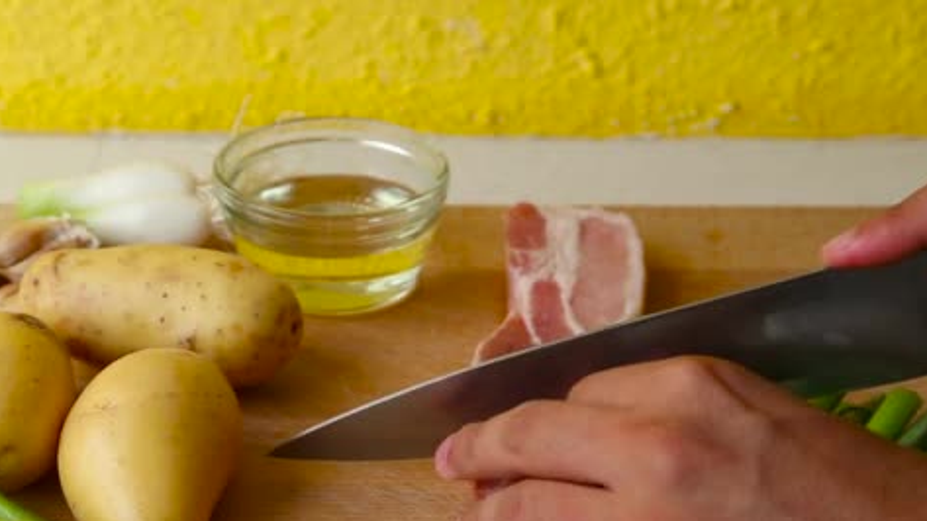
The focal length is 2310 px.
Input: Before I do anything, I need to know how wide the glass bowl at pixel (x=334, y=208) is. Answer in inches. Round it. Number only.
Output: 4
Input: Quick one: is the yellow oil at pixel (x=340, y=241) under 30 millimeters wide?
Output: no
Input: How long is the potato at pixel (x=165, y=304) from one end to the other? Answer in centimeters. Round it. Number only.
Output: 11
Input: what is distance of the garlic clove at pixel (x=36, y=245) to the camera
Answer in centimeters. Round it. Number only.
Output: 92
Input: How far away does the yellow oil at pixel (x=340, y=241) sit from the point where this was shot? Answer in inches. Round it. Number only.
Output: 36
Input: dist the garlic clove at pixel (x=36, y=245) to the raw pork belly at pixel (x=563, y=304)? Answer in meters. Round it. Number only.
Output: 0.21
